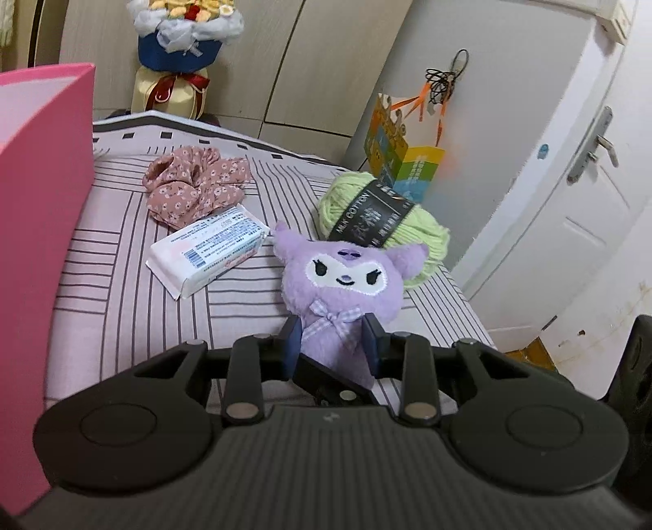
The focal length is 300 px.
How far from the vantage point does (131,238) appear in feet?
0.668

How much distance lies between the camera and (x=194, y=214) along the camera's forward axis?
22.0 cm

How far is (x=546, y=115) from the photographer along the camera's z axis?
0.445 m

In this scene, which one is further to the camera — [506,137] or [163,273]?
[506,137]

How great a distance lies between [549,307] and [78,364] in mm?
1431

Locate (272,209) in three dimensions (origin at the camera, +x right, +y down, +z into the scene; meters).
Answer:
(-0.055, -0.041, 0.292)

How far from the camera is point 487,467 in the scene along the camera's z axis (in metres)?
0.040

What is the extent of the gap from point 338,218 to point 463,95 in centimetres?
63.2

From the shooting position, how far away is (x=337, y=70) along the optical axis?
2.890 feet

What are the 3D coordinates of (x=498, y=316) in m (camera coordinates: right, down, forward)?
(0.588, 0.229, 0.927)

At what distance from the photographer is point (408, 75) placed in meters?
0.849

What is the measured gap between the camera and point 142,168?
10.62 inches

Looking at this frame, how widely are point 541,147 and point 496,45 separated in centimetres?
29.8

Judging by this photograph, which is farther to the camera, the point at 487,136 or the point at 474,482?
the point at 487,136

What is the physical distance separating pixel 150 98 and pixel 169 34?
175mm

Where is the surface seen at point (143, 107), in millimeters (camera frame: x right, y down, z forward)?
(-432, -334, 555)

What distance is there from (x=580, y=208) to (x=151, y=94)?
113.6cm

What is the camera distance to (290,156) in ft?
1.453

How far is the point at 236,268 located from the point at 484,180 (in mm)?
583

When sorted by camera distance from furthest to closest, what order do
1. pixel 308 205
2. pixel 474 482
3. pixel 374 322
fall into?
1. pixel 308 205
2. pixel 374 322
3. pixel 474 482

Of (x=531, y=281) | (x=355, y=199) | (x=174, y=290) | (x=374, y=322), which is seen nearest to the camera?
(x=374, y=322)

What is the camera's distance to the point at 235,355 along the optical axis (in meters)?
0.087

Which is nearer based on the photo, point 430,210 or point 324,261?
point 324,261
